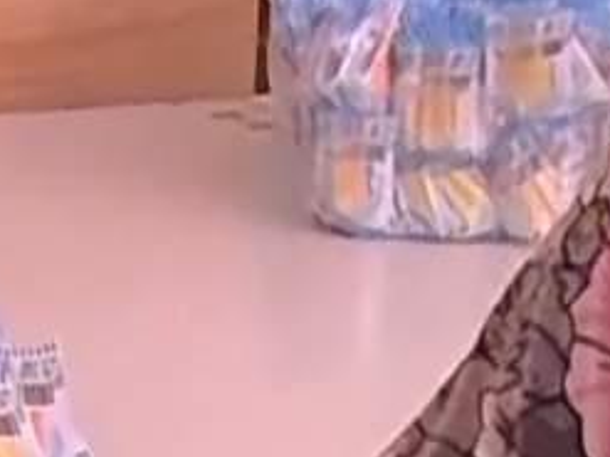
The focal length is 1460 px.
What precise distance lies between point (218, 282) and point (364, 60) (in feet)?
1.32

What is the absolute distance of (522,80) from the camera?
43.91 inches

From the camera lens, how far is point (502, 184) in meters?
1.17

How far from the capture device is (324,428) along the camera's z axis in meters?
1.40

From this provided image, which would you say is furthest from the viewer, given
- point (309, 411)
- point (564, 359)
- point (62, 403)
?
point (309, 411)

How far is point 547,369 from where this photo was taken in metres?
0.26

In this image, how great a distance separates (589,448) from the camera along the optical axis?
251 mm

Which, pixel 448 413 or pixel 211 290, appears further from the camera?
pixel 211 290

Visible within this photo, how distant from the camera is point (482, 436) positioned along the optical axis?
0.27 meters

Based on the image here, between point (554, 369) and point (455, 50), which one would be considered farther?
point (455, 50)

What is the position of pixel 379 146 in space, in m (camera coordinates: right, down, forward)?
(0.058, -0.065, 1.168)

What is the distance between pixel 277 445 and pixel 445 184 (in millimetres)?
373

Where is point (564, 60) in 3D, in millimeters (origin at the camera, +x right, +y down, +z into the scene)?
(194, -127, 1122)

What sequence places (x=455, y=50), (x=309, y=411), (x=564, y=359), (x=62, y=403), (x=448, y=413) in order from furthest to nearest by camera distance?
(x=309, y=411)
(x=455, y=50)
(x=62, y=403)
(x=448, y=413)
(x=564, y=359)

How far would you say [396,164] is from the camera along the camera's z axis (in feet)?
3.85

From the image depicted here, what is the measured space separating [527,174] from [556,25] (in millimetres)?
121

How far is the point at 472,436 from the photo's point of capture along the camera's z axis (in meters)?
0.28

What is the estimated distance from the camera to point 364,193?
3.861ft

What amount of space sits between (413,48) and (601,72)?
5.60 inches

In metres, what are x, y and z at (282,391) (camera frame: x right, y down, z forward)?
(-0.022, 0.156, 1.404)

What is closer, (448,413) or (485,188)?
(448,413)

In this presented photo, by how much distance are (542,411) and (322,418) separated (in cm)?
114.9

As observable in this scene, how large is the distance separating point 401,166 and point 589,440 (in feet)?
3.05
